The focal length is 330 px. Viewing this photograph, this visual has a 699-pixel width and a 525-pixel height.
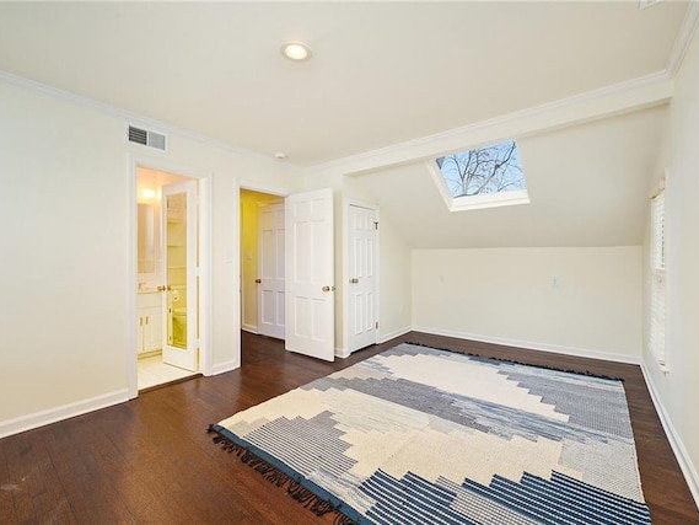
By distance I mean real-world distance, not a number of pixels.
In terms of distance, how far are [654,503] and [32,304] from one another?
406 cm

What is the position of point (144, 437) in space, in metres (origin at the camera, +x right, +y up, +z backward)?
(-1.44, -1.23, -2.29)

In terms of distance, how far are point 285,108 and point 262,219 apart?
9.73 ft

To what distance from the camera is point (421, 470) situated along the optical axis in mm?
1901

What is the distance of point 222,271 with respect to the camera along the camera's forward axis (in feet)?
11.8

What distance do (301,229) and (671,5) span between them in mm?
3549

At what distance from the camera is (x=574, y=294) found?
4.17m

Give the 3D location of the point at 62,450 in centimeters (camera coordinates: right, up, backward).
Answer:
(-188, -123, -213)

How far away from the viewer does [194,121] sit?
9.88ft

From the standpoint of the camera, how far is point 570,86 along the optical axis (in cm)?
243

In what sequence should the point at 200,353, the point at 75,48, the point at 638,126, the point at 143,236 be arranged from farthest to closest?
1. the point at 143,236
2. the point at 200,353
3. the point at 638,126
4. the point at 75,48

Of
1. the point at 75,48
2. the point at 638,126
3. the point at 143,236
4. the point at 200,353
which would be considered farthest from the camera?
the point at 143,236

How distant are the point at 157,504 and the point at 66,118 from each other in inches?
111

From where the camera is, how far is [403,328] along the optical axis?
5.33 meters

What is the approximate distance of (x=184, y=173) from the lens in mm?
3299

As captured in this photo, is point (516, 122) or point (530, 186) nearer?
point (516, 122)

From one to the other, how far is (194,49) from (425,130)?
2.12 m

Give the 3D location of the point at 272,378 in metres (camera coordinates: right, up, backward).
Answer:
(-0.81, -1.21, -3.40)

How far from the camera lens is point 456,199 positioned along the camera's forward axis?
170 inches

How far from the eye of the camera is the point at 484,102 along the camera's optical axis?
267cm

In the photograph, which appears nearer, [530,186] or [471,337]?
[530,186]

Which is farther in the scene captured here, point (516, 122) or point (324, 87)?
point (516, 122)

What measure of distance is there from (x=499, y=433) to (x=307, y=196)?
10.4 ft
